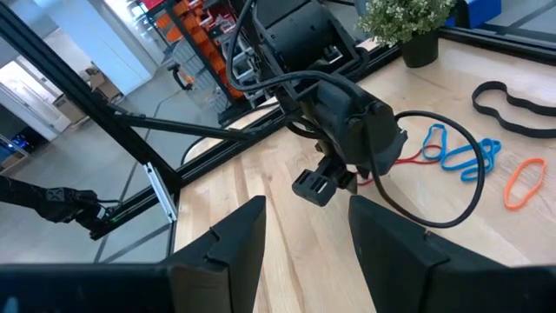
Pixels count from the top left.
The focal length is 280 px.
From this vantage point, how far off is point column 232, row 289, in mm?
About 61 mm.
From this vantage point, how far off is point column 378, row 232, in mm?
About 80 mm.
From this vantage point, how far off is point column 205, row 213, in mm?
About 596 mm.
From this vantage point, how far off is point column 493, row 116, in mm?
About 412 mm.
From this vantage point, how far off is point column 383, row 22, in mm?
About 505 mm.
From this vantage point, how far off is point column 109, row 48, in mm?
About 4927 mm.
